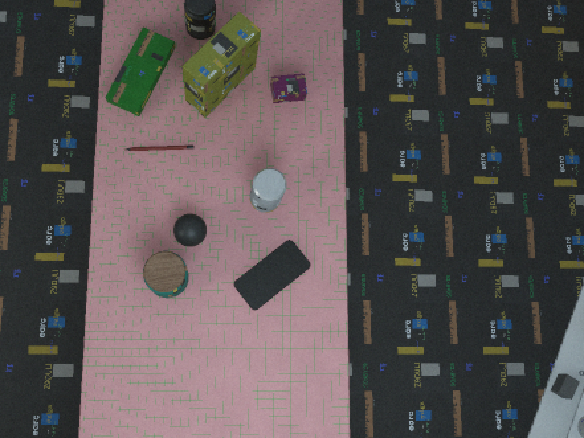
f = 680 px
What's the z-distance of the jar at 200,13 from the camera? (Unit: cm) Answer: 137 centimetres.
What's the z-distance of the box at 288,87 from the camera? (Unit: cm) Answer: 143 centimetres.
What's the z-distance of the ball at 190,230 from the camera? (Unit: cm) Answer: 133 centimetres.
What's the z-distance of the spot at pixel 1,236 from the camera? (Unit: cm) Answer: 198 centimetres.
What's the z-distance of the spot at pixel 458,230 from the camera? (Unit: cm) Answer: 215 centimetres.
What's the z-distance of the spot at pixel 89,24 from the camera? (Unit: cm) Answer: 214 centimetres.
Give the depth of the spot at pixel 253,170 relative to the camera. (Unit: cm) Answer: 144 centimetres.
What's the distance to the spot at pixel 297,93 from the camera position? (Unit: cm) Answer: 143 centimetres.
